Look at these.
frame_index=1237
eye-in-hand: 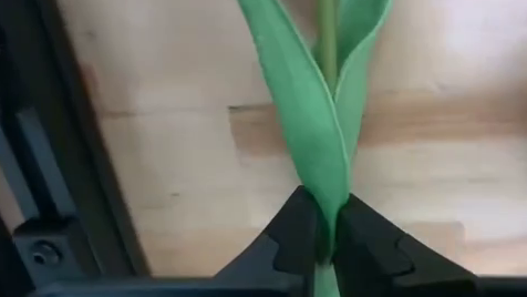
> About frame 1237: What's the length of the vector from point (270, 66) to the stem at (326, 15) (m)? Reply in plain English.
0.019 m or so.
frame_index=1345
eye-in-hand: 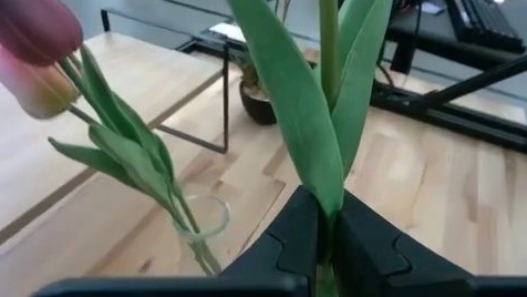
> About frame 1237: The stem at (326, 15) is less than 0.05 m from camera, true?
no
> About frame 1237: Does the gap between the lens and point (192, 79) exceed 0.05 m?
yes
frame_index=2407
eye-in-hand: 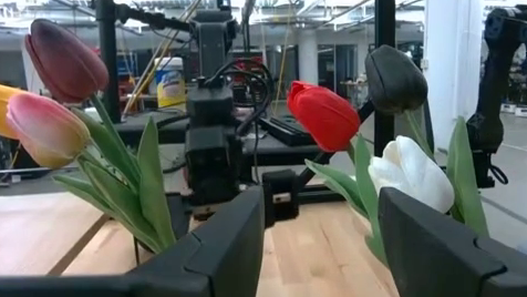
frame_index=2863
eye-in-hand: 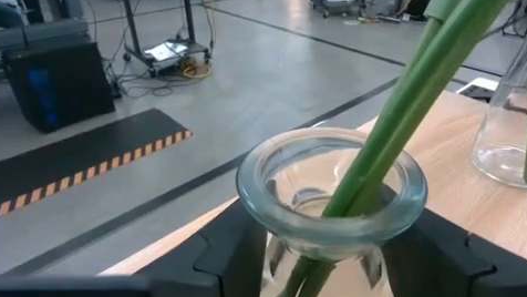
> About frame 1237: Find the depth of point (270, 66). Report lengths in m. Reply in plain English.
About 0.093 m from the camera.
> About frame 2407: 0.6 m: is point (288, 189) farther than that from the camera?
no
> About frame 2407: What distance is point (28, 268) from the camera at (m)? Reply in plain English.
Point (28, 268) sits about 0.300 m away.
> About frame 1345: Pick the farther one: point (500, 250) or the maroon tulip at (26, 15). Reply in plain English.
Point (500, 250), by depth.
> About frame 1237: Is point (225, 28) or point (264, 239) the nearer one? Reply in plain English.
point (264, 239)
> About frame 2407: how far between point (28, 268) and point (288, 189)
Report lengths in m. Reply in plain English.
0.256 m or so.
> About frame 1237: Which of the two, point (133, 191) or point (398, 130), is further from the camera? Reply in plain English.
Point (133, 191) is deeper.
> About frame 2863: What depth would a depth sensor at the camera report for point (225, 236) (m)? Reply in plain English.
Looks like 0.073 m.
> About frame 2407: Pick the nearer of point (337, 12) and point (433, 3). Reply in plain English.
Closer: point (433, 3)
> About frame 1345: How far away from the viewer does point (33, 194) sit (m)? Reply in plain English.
It's roughly 0.297 m from the lens.
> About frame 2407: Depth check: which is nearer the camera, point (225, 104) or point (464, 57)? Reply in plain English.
That's point (225, 104).
